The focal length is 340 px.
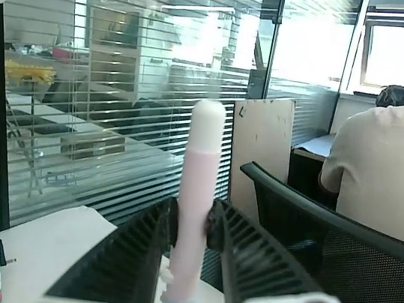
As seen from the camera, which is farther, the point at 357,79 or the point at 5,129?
the point at 357,79

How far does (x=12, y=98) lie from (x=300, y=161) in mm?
1189

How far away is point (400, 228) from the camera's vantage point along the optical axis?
67.7 centimetres

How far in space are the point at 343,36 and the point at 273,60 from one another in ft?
2.18

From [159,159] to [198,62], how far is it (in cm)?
30.9

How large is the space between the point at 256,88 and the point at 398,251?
877 millimetres

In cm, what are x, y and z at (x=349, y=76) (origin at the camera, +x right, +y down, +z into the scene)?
(81.8, -41.7, 187.2)

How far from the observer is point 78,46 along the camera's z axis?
28.15 inches

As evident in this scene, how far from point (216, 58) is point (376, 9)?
1.21 meters

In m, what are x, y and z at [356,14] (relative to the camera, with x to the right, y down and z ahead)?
(0.795, -0.708, 1.742)

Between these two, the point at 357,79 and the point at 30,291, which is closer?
the point at 30,291

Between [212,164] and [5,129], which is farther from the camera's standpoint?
[5,129]

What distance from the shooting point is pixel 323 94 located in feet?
5.65

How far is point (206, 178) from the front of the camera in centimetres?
13.1

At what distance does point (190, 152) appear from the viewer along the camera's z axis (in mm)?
130

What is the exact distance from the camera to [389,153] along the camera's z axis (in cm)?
69.6

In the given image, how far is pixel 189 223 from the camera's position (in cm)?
13.5

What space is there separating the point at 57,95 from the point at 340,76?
1.56 meters

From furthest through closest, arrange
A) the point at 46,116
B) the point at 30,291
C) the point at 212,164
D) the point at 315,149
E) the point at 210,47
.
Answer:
the point at 315,149, the point at 210,47, the point at 46,116, the point at 30,291, the point at 212,164

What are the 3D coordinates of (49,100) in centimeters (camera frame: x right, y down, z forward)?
(-31.6, -10.5, 70.5)

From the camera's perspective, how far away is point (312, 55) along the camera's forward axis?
4.964ft

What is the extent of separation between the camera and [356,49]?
6.010 feet

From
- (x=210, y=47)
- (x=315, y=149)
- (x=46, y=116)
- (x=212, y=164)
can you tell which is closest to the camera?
(x=212, y=164)
